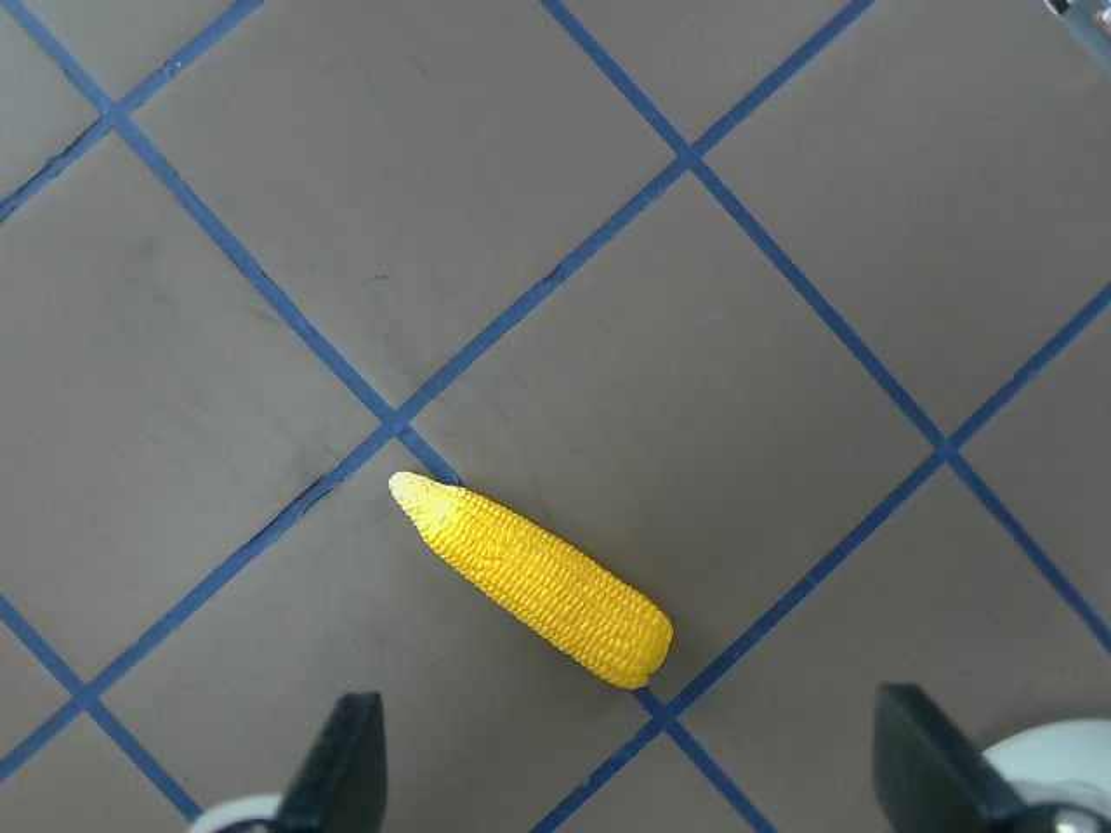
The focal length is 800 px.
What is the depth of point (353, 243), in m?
0.476
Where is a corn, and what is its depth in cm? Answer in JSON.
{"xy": [530, 571], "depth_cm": 43.8}
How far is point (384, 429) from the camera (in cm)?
47.7
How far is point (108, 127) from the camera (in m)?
0.467
